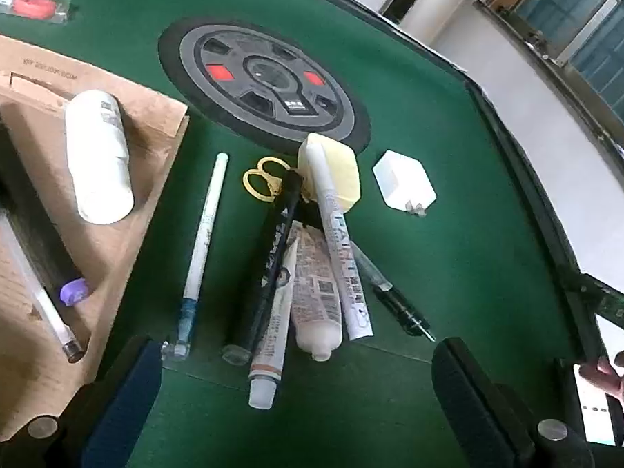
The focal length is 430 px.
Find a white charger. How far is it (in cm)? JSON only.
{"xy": [404, 186], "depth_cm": 35.2}
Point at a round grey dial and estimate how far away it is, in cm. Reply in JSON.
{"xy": [266, 83], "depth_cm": 39.0}
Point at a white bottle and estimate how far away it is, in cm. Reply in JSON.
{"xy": [100, 166], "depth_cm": 19.5}
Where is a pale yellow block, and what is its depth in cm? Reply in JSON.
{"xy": [338, 172], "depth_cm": 32.1}
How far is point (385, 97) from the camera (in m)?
0.518
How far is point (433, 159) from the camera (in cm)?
47.2
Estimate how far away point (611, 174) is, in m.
1.040
